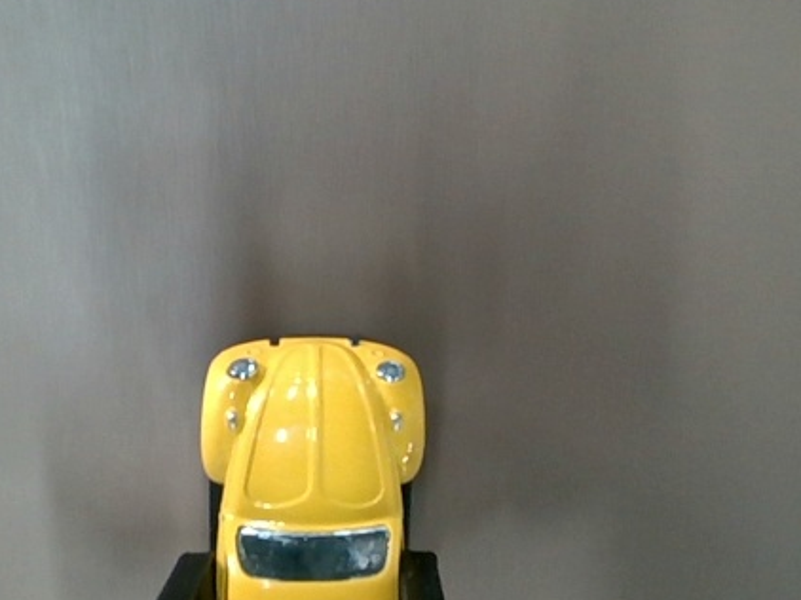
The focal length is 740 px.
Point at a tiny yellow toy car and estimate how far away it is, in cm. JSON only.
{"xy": [314, 420], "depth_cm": 14.4}
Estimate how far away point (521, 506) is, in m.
0.173
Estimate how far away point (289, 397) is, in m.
0.146
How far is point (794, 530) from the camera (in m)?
0.181
